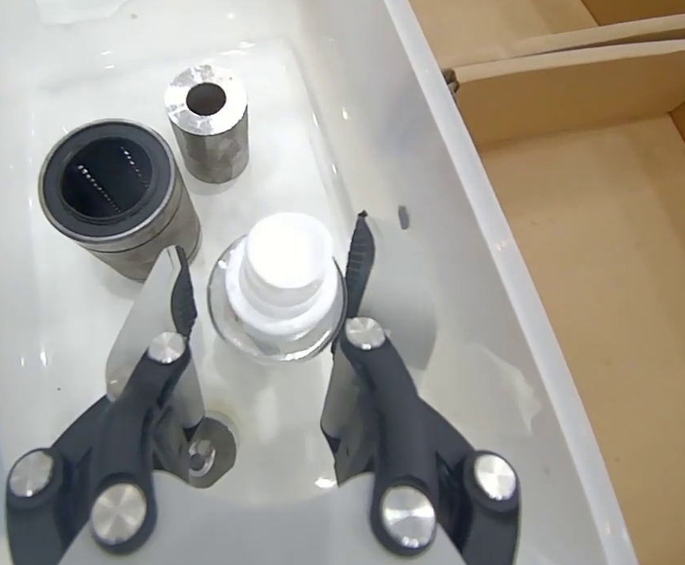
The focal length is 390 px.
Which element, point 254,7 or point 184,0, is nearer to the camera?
point 184,0

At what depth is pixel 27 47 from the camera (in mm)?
175

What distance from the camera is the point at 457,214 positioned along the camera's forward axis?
130 mm

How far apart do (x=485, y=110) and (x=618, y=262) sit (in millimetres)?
123

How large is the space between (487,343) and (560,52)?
0.150 metres

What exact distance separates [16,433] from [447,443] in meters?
0.198

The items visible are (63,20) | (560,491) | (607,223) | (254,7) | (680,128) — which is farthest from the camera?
(680,128)

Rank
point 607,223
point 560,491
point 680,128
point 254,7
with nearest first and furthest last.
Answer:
point 560,491 → point 254,7 → point 607,223 → point 680,128

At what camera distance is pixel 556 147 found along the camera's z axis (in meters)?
0.251

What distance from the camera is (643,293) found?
9.49 inches

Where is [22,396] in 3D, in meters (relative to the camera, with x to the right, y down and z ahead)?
(-0.155, 0.057, 0.168)

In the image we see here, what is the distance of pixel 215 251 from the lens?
0.657 feet

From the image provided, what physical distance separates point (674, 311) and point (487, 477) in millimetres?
237

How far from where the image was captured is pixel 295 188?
216 millimetres

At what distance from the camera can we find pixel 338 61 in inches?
7.45

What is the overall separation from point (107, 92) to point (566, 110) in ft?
0.884

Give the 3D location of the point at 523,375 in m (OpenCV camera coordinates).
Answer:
(0.052, 0.027, 0.123)

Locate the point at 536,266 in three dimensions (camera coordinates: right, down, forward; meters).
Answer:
(0.107, -0.009, 0.231)

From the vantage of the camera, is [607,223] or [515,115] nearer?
[515,115]

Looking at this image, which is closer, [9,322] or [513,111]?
[9,322]

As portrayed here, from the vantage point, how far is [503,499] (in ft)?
0.235

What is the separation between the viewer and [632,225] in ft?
0.820

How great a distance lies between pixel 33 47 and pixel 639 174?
372mm
